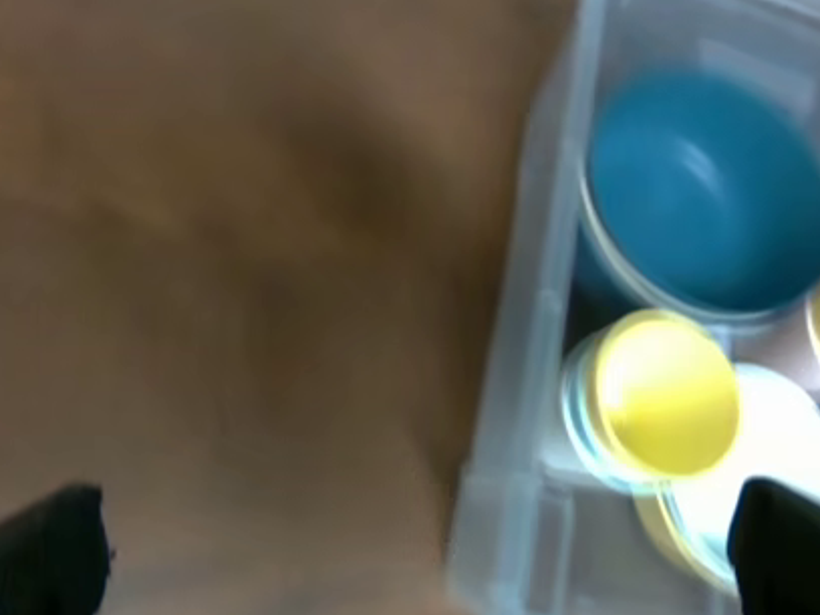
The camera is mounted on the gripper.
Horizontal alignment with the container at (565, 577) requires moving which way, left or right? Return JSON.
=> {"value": "right"}
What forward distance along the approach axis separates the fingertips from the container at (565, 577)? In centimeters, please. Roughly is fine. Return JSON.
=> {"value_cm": 20}
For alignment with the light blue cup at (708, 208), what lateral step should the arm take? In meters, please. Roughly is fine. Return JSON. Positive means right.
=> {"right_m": 0.21}
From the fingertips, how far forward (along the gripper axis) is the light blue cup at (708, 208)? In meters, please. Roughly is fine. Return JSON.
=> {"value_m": 0.36}
